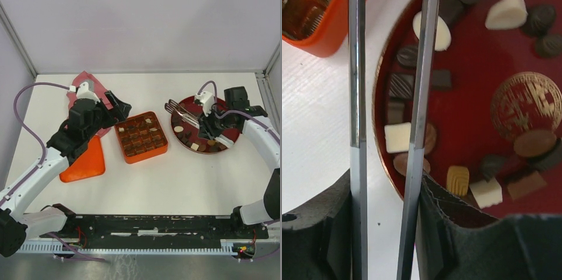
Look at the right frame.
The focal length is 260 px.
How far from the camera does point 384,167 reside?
0.251 m

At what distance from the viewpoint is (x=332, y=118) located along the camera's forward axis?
27.0 cm

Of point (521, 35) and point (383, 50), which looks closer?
point (383, 50)

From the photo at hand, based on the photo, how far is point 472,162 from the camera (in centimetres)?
27.5

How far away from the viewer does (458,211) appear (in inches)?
3.21

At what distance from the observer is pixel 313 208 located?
80 millimetres

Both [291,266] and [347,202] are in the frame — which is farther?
[347,202]

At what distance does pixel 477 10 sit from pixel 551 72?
0.092 meters

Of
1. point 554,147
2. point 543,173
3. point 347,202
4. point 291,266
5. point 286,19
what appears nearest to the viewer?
point 291,266

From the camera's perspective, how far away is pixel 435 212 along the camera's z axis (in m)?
0.081

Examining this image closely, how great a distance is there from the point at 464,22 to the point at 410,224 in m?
0.215

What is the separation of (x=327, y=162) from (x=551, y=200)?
241mm

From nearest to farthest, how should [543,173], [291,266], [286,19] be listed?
[291,266] < [286,19] < [543,173]

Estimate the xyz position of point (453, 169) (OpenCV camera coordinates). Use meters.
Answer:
(0.030, 0.029, 0.262)

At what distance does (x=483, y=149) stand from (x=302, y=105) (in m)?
0.199

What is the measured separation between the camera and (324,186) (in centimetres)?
28.0

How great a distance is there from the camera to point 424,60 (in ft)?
0.310

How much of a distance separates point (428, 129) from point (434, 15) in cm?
16.5

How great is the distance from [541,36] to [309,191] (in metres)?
0.286

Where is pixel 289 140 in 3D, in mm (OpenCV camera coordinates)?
(-148, 1, 272)

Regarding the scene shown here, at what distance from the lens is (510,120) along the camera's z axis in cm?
27.0

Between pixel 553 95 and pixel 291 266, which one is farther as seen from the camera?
pixel 553 95

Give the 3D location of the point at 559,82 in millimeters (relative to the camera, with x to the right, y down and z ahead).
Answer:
(131, -56, 267)
